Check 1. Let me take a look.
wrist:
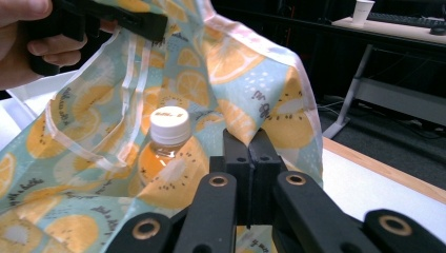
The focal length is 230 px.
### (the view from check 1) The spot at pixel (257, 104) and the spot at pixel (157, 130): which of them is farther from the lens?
the spot at pixel (157, 130)

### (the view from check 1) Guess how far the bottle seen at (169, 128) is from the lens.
16.4 cm

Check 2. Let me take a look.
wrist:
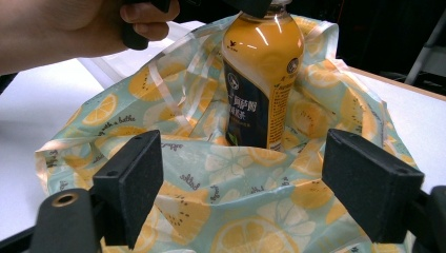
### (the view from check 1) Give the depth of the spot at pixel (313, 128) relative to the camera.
11.0 cm

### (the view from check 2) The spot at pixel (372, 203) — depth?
6.4 cm

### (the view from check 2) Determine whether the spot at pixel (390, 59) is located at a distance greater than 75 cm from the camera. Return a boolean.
true

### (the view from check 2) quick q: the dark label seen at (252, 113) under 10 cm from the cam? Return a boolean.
false

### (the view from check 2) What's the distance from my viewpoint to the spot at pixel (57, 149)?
21.0 cm

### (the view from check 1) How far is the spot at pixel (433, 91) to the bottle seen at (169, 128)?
202.1 cm

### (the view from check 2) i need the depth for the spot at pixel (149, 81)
21.7 cm

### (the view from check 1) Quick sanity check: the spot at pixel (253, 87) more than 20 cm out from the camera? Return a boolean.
false

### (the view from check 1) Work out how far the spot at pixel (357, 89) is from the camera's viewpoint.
151.0 cm

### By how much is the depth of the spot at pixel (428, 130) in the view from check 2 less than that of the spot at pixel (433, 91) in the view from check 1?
125.9 cm

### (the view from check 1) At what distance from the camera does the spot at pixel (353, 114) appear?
183.4 cm

